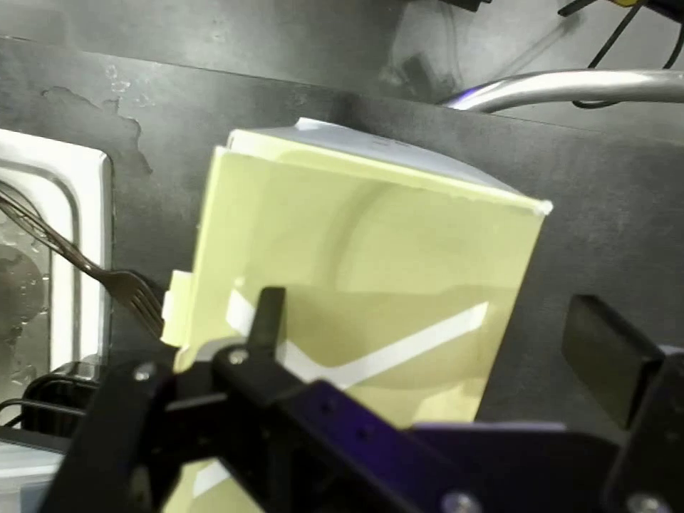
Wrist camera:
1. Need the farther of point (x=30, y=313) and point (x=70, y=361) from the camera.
Point (x=30, y=313) sits farther back.
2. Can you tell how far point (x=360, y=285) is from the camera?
The depth is 6.8 inches.
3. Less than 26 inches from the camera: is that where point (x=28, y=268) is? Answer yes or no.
Yes.
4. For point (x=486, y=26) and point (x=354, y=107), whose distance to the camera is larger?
The more distant is point (x=486, y=26).
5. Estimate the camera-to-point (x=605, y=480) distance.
3.3 inches or so.
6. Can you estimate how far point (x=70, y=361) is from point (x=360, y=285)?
approx 11.3 inches
